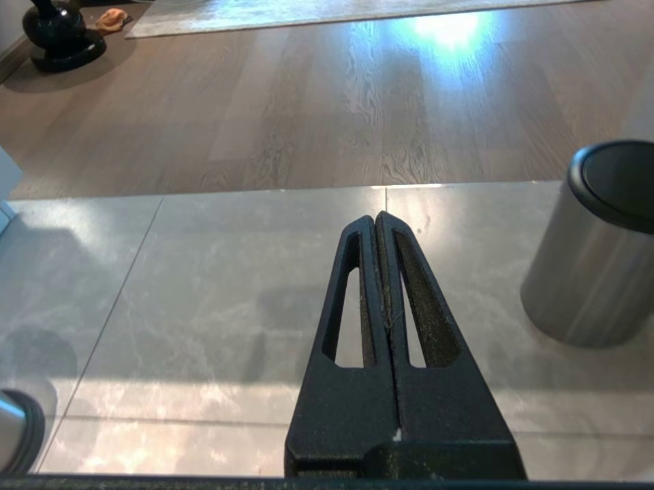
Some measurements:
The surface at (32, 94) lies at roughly 1.546 meters from the camera.
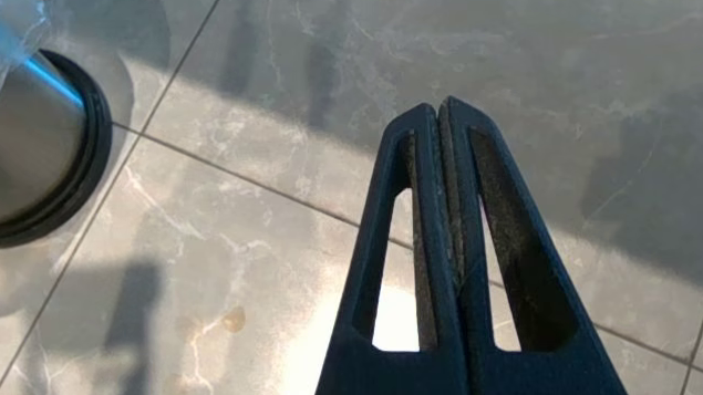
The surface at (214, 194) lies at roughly 0.706 meters from the camera.
